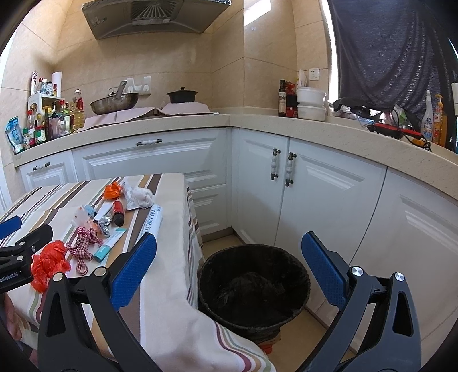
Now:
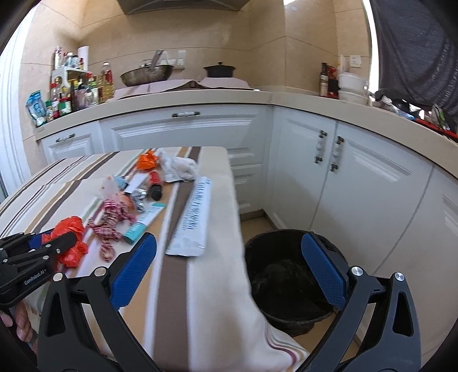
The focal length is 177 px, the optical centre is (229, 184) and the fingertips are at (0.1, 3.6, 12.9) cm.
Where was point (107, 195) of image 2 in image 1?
[79, 223]
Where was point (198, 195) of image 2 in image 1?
[150, 220]
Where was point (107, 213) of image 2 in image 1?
[80, 238]
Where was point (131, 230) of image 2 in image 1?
[99, 251]
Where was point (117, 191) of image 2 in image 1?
[87, 219]
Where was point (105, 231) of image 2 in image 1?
[79, 252]
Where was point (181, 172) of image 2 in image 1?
[140, 200]
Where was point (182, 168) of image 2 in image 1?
[140, 197]
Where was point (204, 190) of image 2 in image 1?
[154, 216]
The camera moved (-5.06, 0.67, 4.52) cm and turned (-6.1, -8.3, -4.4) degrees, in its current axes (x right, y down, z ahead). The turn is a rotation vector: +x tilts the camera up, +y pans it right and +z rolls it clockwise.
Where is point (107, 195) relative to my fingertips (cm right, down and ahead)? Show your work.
Match in image 1: (79, 223)
Lens distortion: too large to triangulate
Estimated depth ≈ 22.7 cm
Right of the camera ≈ -19.0 cm
Down from the camera ≈ 1.7 cm
Offset = (right, down, depth) − fingertips = (-19.0, 1.7, 22.7) − (0.1, 3.6, 12.9) = (-19.1, -1.9, 9.8) cm
Between the fingers? no
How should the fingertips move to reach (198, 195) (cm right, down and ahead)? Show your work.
Match in image 1: (150, 220)
Lens distortion: too large to triangulate
Estimated depth ≈ 23.5 cm
Right of the camera = (x − centre x) × depth ÷ focal length = (198 − 229) × 23.5 ÷ 177 = -4.1 cm
Down from the camera = (y − centre y) × depth ÷ focal length = (195 − 184) × 23.5 ÷ 177 = 1.5 cm
Offset = (right, down, depth) − fingertips = (-4.1, 1.5, 23.5) − (0.1, 3.6, 12.9) = (-4.2, -2.1, 10.6) cm
Between the fingers? no
